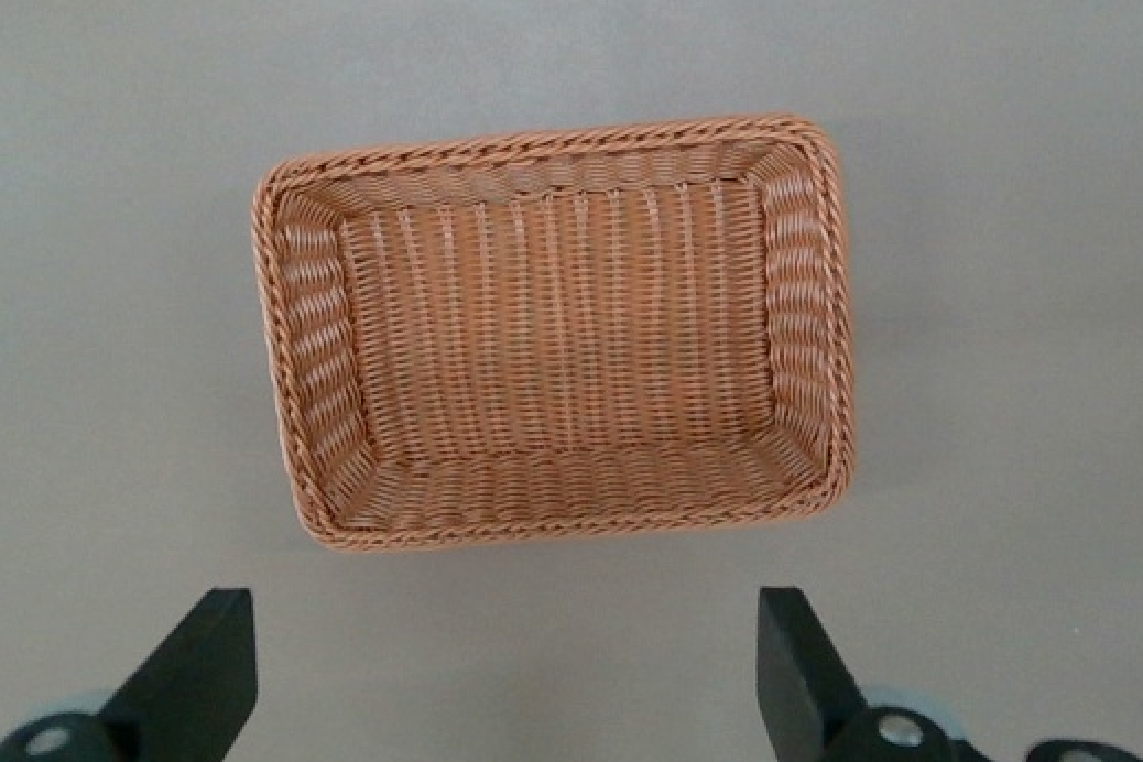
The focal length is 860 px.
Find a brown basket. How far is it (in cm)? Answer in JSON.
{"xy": [538, 331], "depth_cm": 55.6}
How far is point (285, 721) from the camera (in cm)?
59.3
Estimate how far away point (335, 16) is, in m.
0.534
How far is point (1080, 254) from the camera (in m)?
0.546
